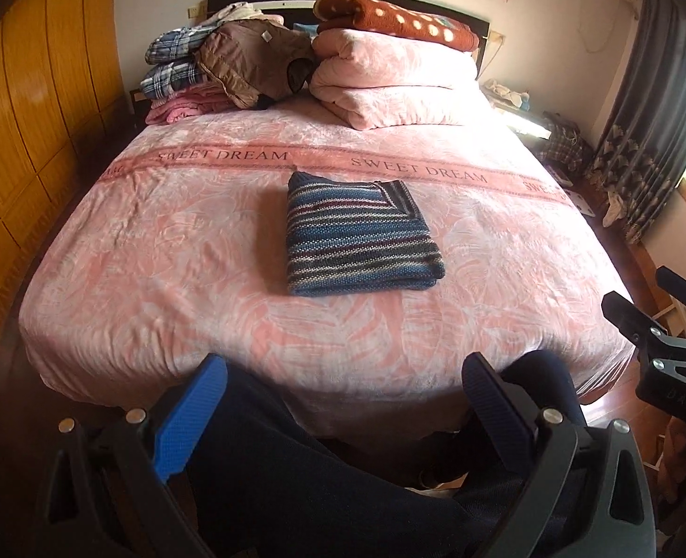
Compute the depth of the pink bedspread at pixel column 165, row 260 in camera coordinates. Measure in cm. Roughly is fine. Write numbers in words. forty-nine centimetres
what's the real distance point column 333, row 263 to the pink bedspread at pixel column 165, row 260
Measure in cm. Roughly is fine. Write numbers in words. thirty-four centimetres
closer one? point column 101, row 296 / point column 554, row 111 point column 101, row 296
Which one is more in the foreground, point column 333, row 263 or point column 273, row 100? point column 333, row 263
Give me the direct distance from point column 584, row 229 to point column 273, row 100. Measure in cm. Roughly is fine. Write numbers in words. one hundred twenty-seven centimetres
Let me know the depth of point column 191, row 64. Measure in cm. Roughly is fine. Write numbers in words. seventy-six centimetres
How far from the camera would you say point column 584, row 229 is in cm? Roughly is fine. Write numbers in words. seventy-five centimetres
